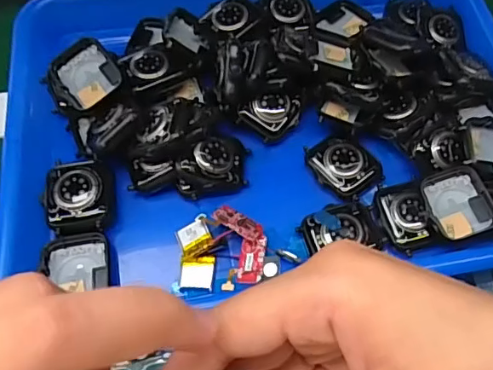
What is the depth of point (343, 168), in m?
0.311
